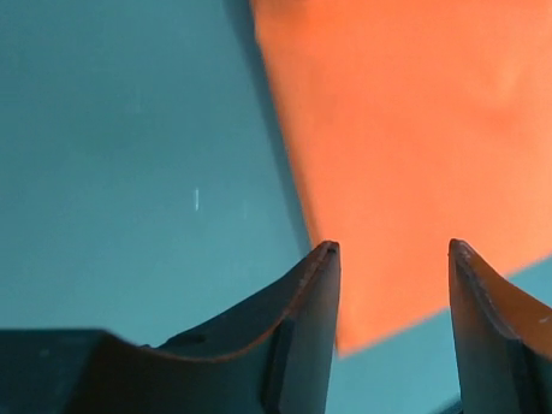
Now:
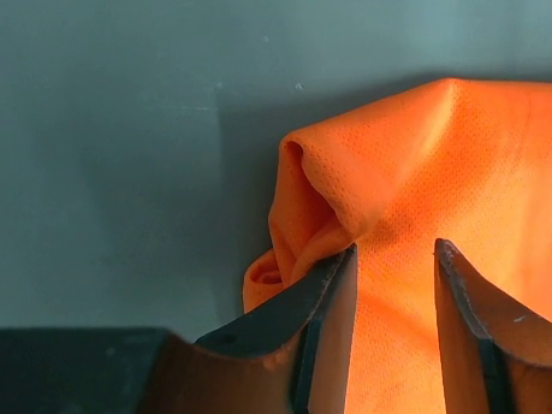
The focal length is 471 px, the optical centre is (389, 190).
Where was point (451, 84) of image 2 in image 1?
out of view
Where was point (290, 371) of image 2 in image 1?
on the gripper
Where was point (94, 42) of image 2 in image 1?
out of view
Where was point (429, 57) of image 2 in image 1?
out of view
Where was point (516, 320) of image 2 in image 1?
on the gripper
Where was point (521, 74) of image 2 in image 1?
out of view
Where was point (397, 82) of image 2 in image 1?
out of view
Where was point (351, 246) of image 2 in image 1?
on the gripper
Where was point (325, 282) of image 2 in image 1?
on the gripper
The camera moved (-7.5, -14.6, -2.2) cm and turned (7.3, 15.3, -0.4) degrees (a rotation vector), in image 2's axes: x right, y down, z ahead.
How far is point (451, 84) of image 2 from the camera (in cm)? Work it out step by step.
In image 1: out of view, so can't triangulate
Depth ≈ 15.4 cm
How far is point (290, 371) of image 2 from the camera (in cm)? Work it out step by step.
In image 1: it moves with the camera, so can't triangulate
Depth ≈ 5.8 cm
